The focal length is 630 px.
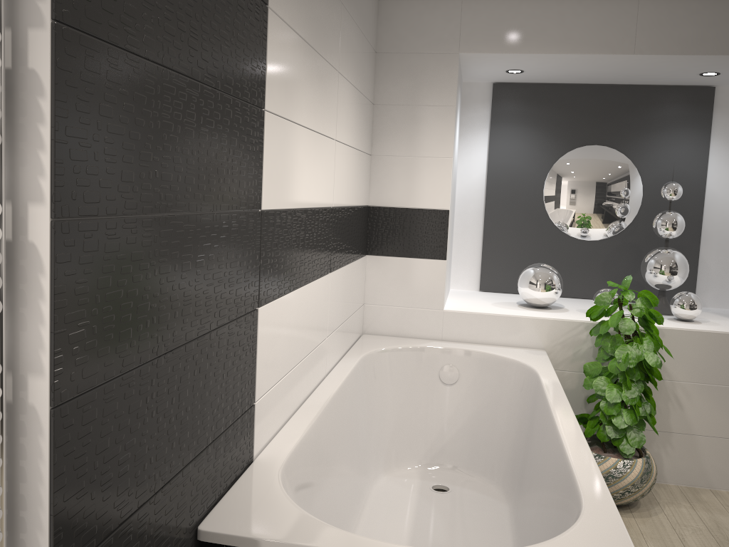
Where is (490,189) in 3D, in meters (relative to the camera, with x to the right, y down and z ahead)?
(0.84, -0.42, 4.22)

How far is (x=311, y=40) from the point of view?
218 cm

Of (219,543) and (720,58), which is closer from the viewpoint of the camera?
(219,543)

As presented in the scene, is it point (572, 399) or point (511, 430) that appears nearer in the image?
point (511, 430)

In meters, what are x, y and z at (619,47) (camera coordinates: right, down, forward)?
(1.31, -1.06, 3.25)

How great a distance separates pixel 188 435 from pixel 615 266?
11.2 feet

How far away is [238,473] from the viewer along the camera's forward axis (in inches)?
68.2

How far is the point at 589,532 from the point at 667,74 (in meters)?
3.00

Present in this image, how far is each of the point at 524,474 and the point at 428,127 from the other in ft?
5.99

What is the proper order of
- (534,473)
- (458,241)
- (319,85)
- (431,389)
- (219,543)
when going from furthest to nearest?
(458,241) → (431,389) → (534,473) → (319,85) → (219,543)

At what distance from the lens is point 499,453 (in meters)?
3.19

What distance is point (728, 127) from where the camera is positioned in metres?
3.96

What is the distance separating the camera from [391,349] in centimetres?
331

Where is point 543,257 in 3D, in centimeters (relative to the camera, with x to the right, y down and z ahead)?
(119, 3, 419)

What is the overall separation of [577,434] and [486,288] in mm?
2139

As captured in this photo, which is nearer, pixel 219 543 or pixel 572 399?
pixel 219 543

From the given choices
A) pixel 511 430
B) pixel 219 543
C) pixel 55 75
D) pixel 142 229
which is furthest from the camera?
pixel 511 430

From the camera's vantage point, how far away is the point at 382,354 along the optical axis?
3277mm

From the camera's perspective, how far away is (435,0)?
3389 millimetres

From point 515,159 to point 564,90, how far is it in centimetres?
53

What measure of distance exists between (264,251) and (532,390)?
1.70 metres

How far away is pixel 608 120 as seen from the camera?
13.3 feet

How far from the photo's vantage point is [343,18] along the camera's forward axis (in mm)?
2636
